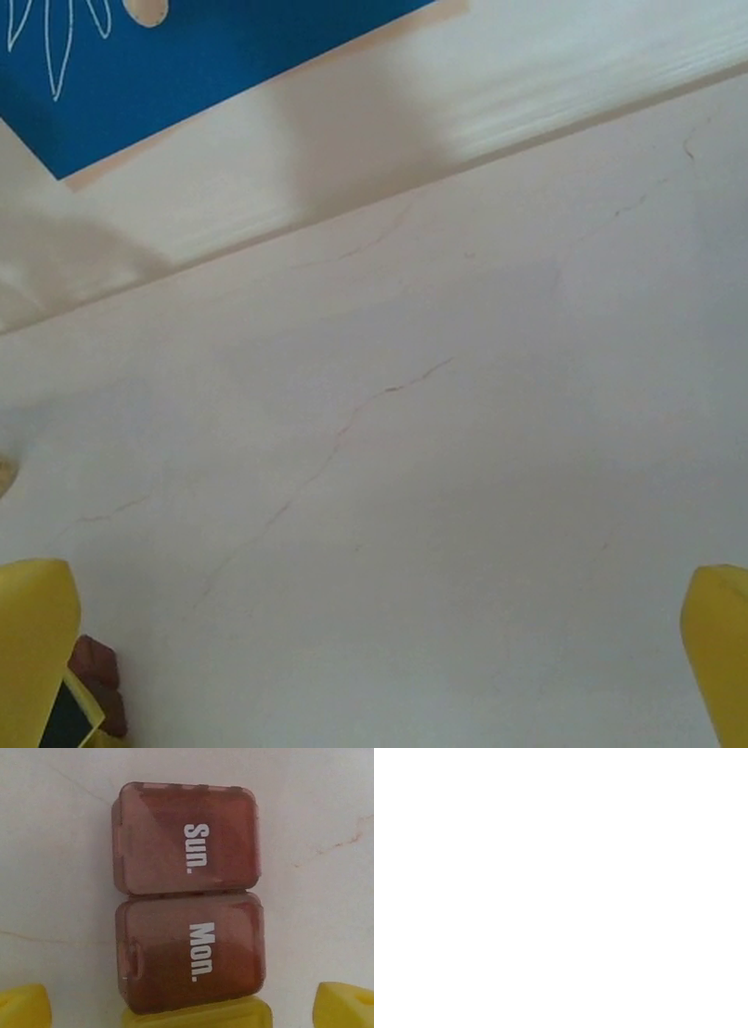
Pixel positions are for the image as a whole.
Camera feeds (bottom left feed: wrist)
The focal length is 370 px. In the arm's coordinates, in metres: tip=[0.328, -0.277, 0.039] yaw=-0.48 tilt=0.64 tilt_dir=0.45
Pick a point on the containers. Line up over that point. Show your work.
Containers: at (188, 923)
Where the gripper would land: (180, 1000)
Offset right in the image ≈ 0.001 m
Offset up in the image ≈ 0.021 m
Image right, in the arm's axes = (cos(yaw), sin(yaw)) = (cos(-0.48), sin(-0.48)) = (0.887, -0.462)
Image up, in the arm's axes = (-sin(yaw), cos(yaw)) = (0.462, 0.887)
Move = offset right · image right + offset up · image up = 0.001 · (0.887, -0.462) + 0.021 · (0.462, 0.887) = (0.011, 0.018) m
Goal = tip + move = (0.328, -0.277) + (0.011, 0.018) = (0.339, -0.259) m
Length of the move = √(0.011² + 0.018²) = 0.021 m
Lined up before the move (within 0.02 m)? 0.021 ≥ 0.02, so no
